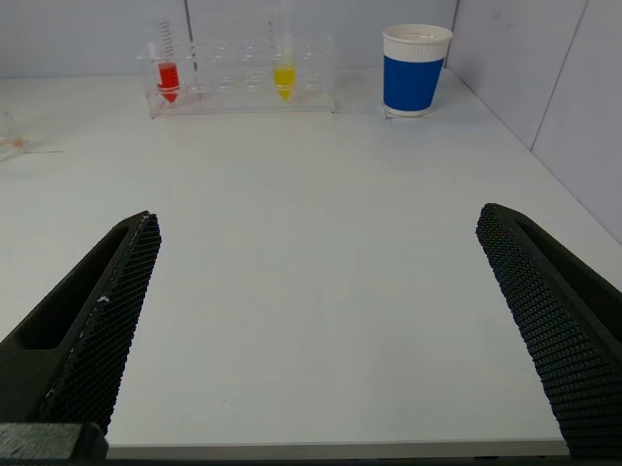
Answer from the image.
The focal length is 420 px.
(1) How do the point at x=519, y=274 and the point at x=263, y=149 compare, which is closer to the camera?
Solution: Going with the point at x=519, y=274.
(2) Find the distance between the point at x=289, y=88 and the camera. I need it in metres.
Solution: About 0.528 m from the camera.
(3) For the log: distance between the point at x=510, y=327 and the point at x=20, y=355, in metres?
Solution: Roughly 0.269 m.
